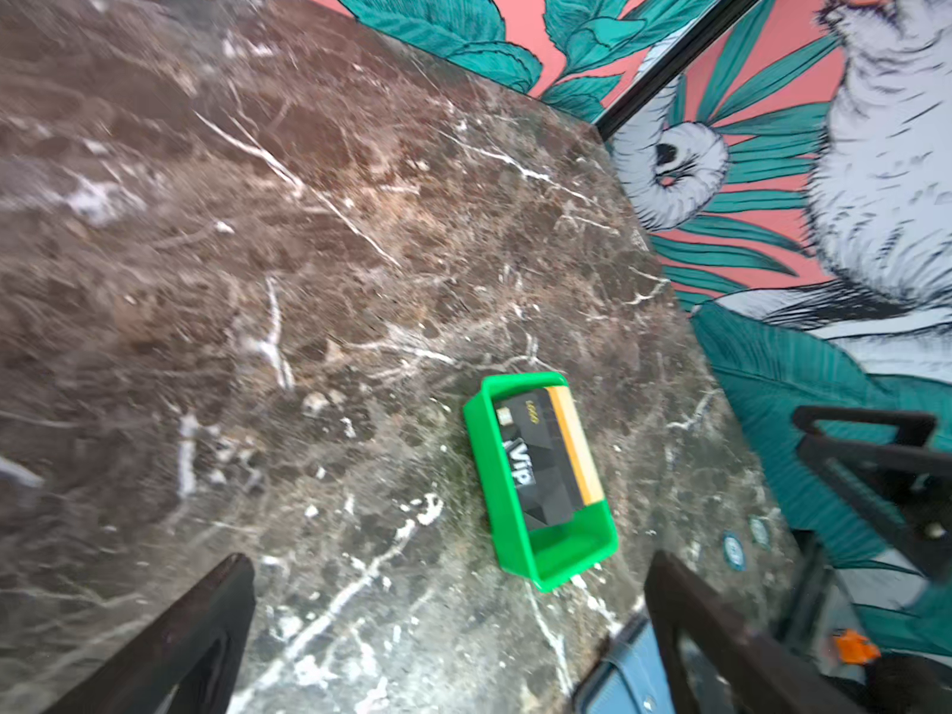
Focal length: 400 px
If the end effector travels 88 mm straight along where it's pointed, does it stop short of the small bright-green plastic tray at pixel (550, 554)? Yes
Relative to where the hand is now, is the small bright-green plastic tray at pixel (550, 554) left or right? right
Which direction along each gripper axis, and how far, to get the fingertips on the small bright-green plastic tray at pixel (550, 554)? Right 79 mm; down 169 mm; forward 133 mm
